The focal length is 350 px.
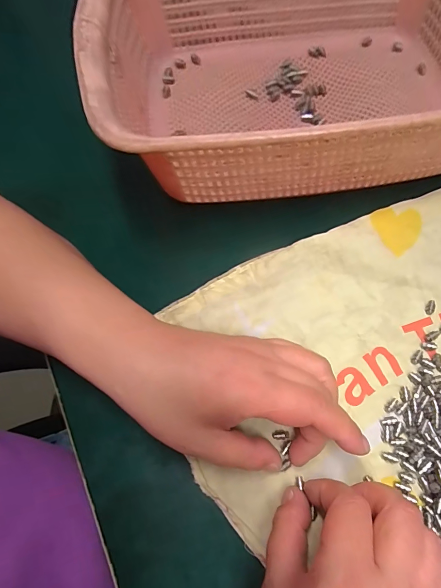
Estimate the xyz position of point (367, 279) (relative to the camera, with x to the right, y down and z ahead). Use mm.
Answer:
(110, -8, 248)

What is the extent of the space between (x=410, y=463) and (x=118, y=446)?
0.603 feet

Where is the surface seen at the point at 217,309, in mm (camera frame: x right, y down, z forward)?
(2, 16, 257)

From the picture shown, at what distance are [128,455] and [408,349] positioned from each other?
19.7cm

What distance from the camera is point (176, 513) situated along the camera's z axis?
197mm

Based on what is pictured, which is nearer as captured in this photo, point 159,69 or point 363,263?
point 363,263

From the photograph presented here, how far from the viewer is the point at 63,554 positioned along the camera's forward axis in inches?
7.53

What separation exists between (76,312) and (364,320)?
6.98 inches

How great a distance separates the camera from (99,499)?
214mm

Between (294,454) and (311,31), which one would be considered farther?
(311,31)

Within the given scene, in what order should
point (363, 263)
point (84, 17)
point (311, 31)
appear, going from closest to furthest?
point (363, 263) → point (84, 17) → point (311, 31)

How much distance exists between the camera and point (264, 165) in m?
0.257

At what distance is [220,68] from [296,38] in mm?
75

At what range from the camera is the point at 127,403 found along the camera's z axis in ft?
0.613

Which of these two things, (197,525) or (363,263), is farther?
(363,263)

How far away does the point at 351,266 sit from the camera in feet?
0.825

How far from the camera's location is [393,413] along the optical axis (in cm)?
19.7

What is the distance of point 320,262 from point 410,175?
99 millimetres

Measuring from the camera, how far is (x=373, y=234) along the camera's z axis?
0.255m

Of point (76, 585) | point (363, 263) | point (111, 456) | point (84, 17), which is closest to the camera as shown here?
point (76, 585)

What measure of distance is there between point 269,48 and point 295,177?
0.605 feet

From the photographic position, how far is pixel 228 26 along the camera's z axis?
384 millimetres

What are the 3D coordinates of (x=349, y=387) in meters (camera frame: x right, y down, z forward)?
(0.086, 0.062, 0.211)
